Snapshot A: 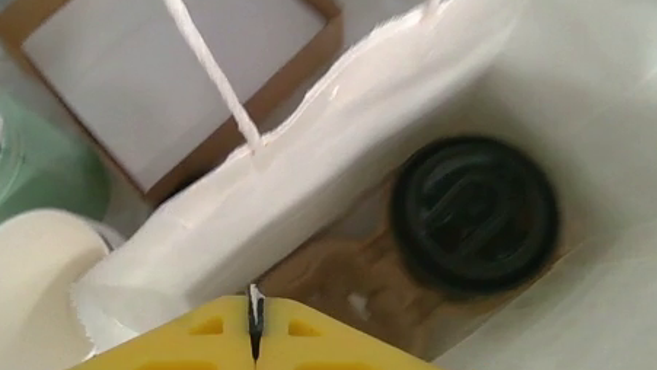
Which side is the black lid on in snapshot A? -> right
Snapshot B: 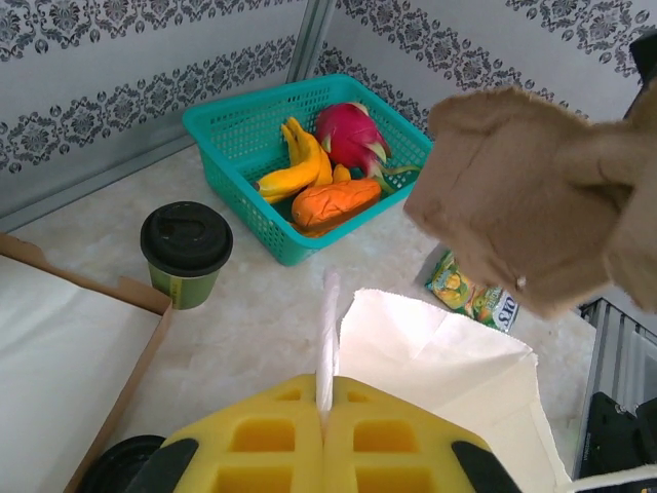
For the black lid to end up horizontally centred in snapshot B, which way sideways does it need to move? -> right
